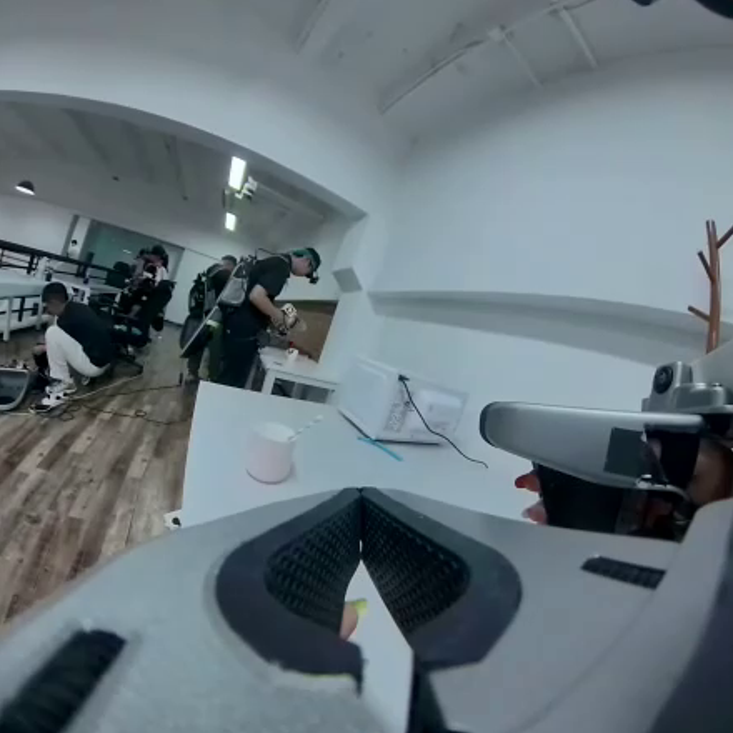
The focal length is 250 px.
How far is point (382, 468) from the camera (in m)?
0.65
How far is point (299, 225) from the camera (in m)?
4.56
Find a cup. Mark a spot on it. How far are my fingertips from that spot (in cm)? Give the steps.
Where the fingertips would meet: at (373, 483), depth ≈ 11.0 cm
Cup: at (269, 452), depth ≈ 41.5 cm
Forward = object depth - fingertip depth = 41.5 - 11.0 = 30.5 cm
Right of the fingertips ≈ -16.0 cm
Down from the fingertips ≈ 9.4 cm
Distance = √(forward² + right² + down²) = √(30.5² + (-16.0)² + 9.4²) = 35.7 cm
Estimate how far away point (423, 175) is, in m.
1.70
